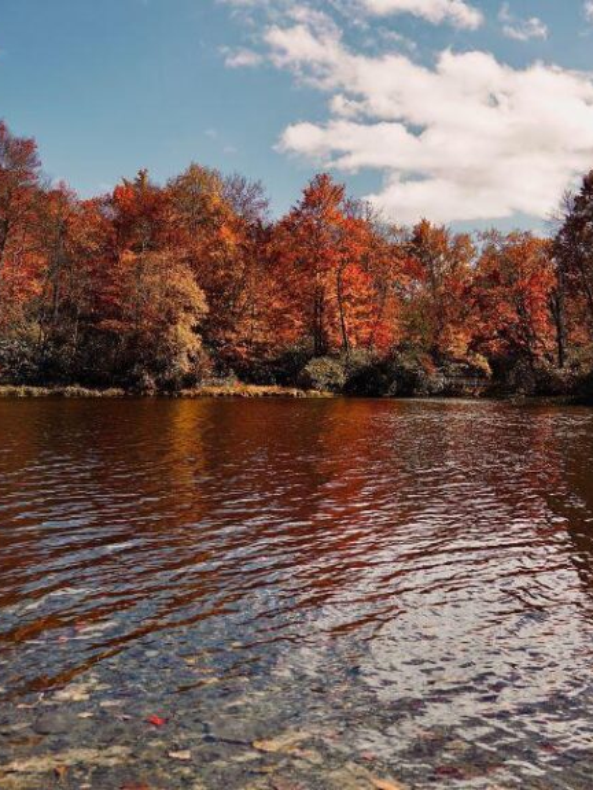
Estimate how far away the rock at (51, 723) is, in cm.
542.4
